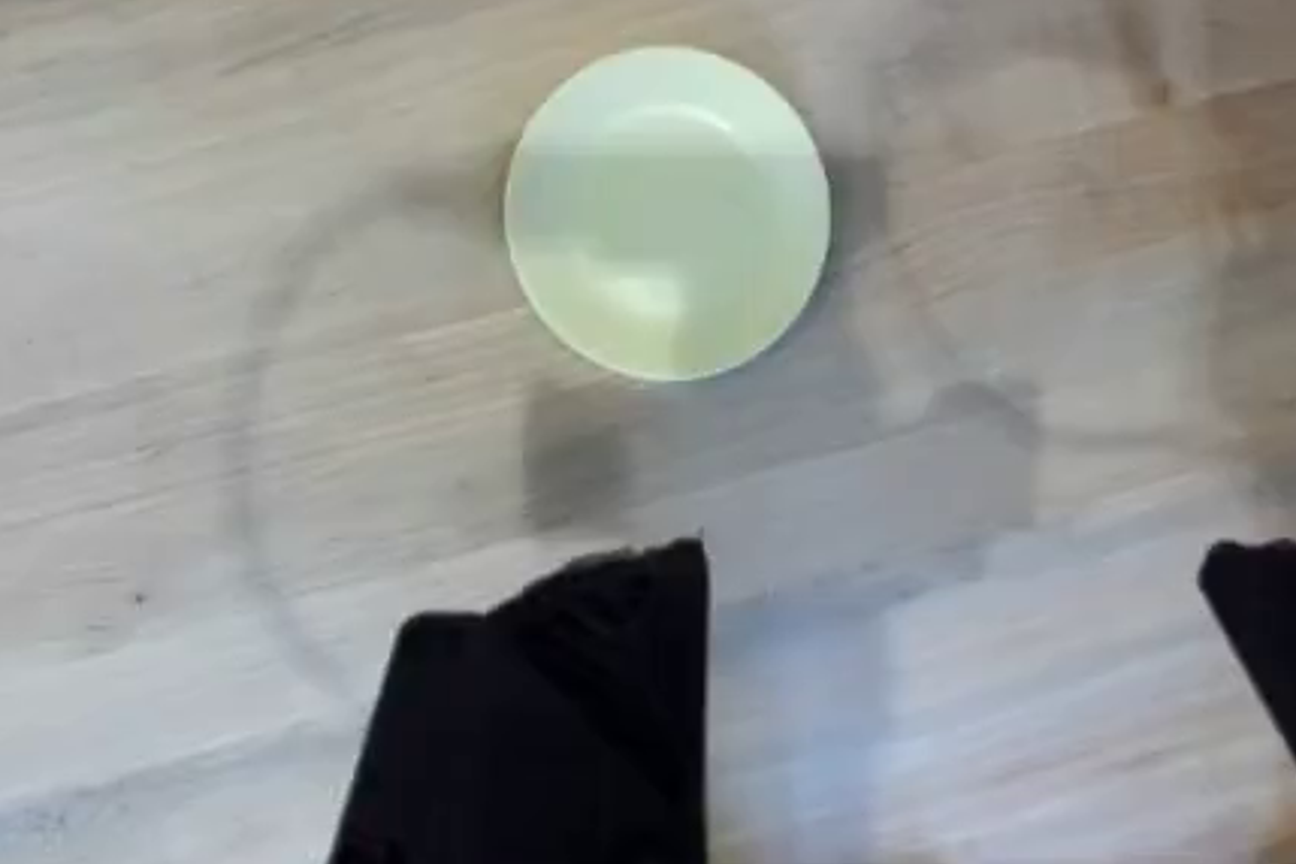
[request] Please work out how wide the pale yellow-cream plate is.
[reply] Approx. 116 mm.
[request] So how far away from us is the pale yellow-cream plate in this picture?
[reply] Approx. 393 mm.
